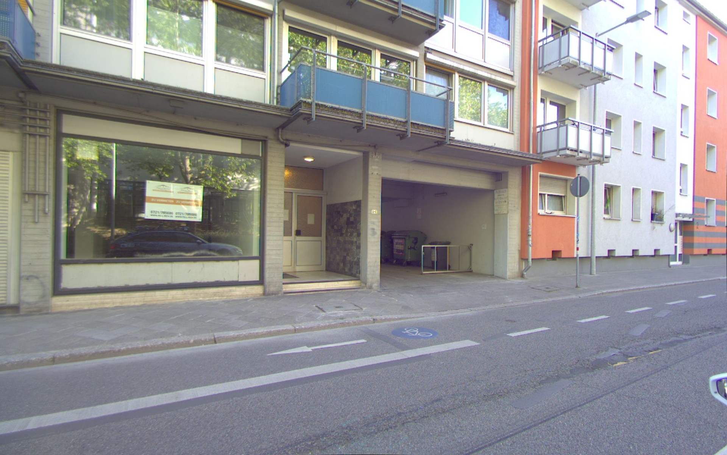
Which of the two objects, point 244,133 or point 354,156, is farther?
point 354,156

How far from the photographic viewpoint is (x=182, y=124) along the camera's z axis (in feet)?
24.4

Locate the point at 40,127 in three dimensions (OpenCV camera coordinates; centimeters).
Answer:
(-544, -165, 623)

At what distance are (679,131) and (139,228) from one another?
90.4 feet

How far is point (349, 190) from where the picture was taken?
399 inches

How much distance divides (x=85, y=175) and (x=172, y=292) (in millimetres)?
6137

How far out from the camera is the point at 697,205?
63.1 feet

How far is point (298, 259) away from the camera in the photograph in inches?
439

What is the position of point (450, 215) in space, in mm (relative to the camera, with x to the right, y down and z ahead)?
(3281, -535, 14532)

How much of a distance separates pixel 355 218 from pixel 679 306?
24.8 ft

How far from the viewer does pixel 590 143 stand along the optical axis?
12.3 m

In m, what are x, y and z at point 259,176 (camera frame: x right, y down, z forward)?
(-2.34, -1.14, 8.13)

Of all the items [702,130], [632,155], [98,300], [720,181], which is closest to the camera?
[98,300]

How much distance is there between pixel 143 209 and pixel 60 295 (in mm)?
1919

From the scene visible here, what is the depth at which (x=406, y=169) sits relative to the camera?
35.2 feet

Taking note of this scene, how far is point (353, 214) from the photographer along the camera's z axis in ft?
32.3

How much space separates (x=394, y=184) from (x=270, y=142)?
8.58 m

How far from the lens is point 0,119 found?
601 cm

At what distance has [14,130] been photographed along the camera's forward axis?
20.1 feet

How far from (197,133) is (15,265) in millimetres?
3660

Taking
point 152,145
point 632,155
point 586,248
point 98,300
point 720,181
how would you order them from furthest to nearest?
point 720,181
point 632,155
point 586,248
point 152,145
point 98,300

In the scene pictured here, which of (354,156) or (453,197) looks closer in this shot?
(354,156)

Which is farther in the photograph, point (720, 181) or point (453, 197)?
point (720, 181)
